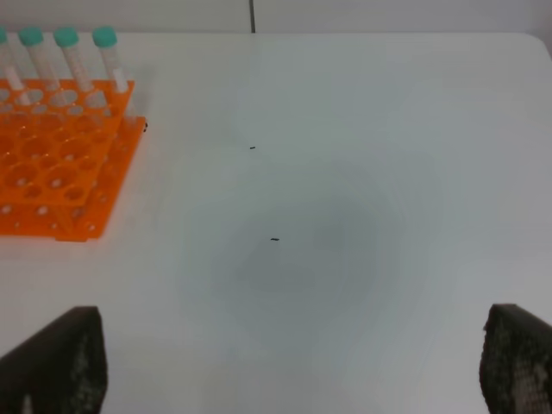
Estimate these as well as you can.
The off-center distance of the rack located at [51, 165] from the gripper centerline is twenty centimetres left.
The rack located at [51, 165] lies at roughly forty-seven centimetres from the camera.
